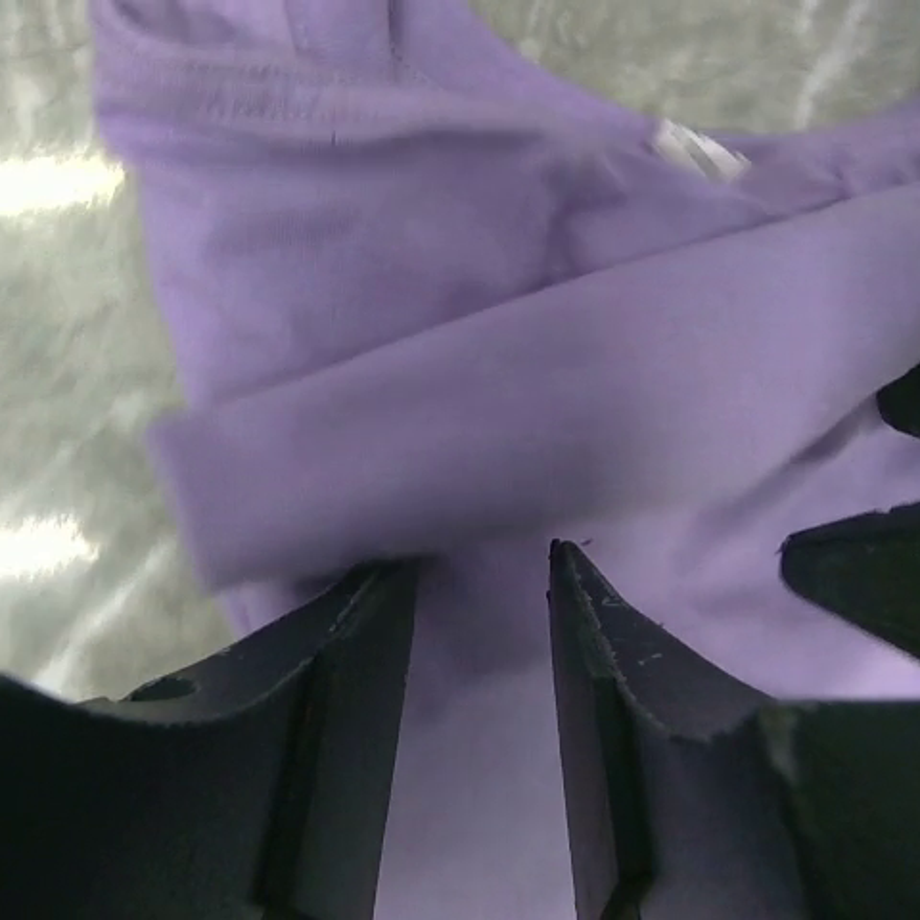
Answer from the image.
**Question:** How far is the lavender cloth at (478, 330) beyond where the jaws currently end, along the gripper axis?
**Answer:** 36 millimetres

